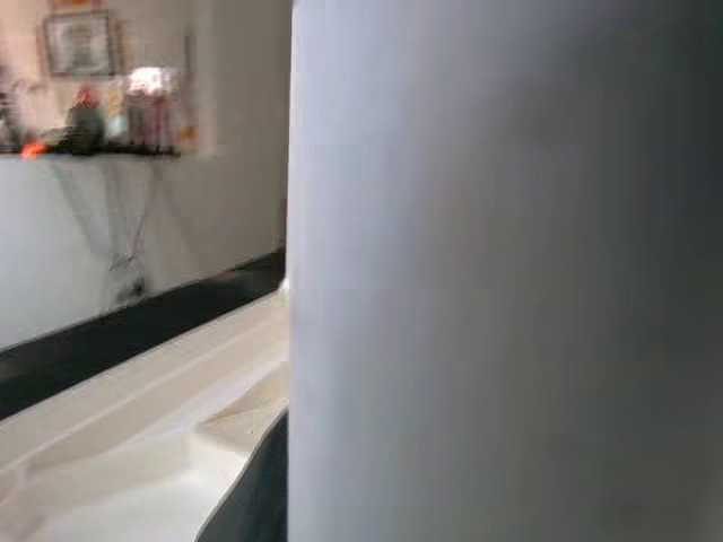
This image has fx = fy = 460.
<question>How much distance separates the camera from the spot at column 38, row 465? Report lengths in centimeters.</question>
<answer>21.2</answer>
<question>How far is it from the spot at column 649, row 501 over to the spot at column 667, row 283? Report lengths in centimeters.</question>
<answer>2.4</answer>
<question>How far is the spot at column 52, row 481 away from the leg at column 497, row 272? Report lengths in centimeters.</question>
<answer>24.3</answer>
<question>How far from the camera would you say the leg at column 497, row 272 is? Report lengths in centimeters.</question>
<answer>4.2</answer>
